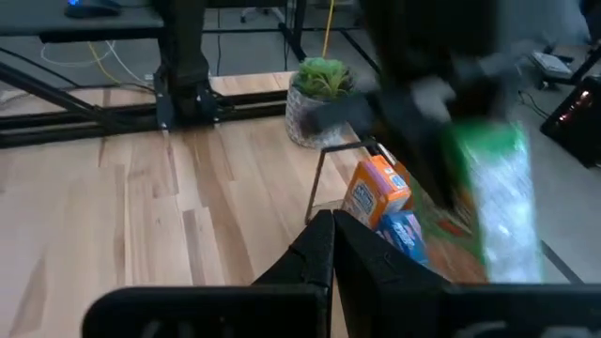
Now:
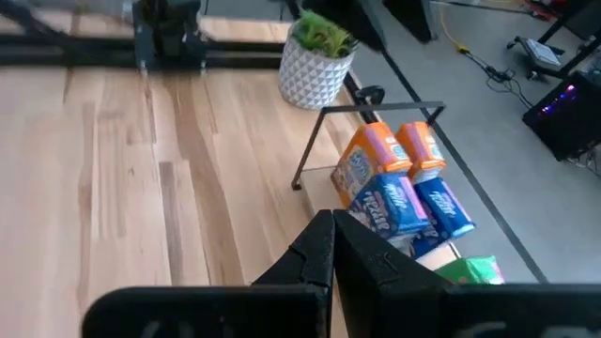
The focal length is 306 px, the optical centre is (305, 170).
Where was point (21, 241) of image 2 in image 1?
[66, 294]
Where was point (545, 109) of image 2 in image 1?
[562, 117]
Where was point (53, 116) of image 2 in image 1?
[90, 180]
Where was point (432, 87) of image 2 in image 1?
hidden
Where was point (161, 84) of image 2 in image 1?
[181, 141]
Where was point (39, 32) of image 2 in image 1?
[77, 107]
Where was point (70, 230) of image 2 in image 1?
[108, 281]
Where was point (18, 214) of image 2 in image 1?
[64, 270]
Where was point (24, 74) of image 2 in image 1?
[67, 146]
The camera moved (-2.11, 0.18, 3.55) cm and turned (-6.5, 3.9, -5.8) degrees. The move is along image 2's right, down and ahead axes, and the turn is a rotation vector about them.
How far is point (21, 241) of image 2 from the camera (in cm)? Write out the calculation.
Same point in image 1: (66, 294)
Lens distortion: small
Corrected for the turn = (66, 294) rotated by (6.5, -3.9, 5.8) degrees = (30, 235)
Parallax in x = 30 - 21 = 9 px, too small to triangulate
Depth by eye: about 36.8 cm
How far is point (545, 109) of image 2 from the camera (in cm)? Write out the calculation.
Same point in image 1: (562, 117)
Lens distortion: small
Corrected for the turn = (562, 117) rotated by (6.5, -3.9, 5.8) degrees = (539, 109)
Parallax in x = 539 - 545 = -6 px, too small to triangulate
Depth by eye: about 235.9 cm
